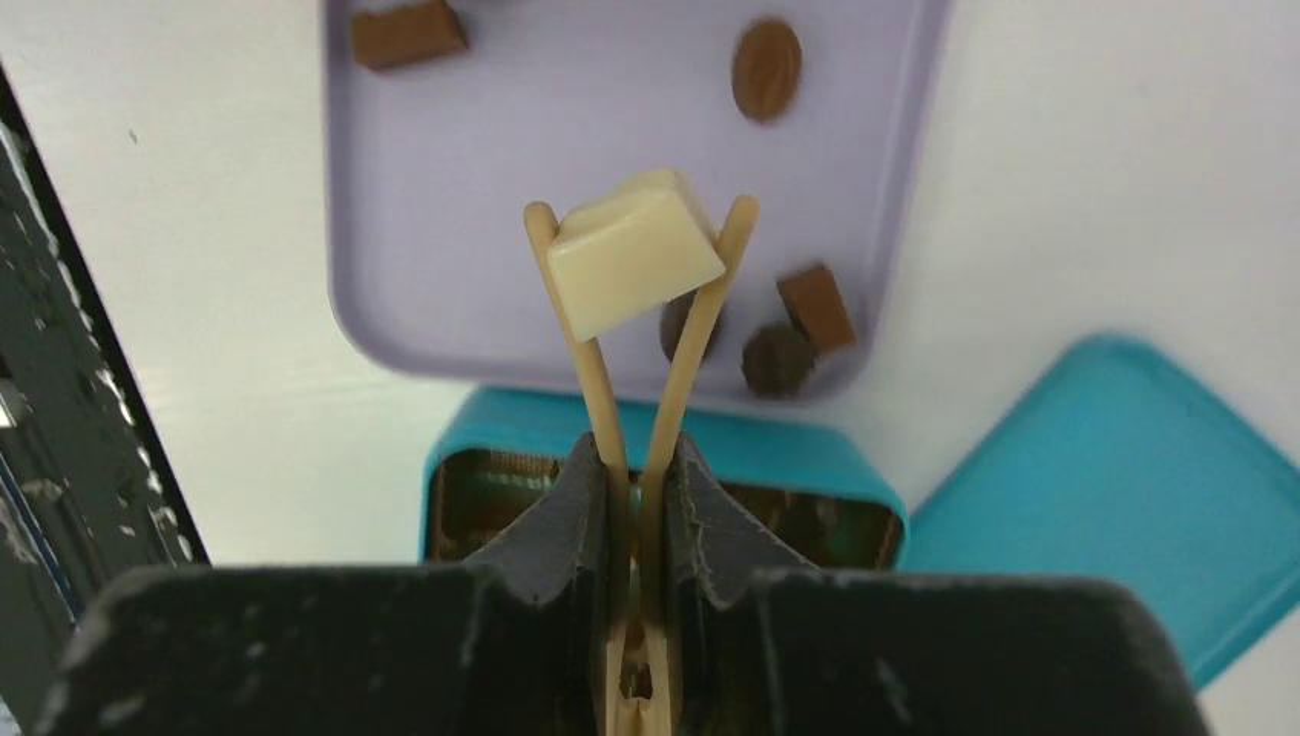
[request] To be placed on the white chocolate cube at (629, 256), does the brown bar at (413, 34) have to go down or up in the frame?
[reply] down
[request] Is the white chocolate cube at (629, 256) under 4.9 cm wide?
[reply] yes
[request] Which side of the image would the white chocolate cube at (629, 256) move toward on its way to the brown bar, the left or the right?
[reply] left
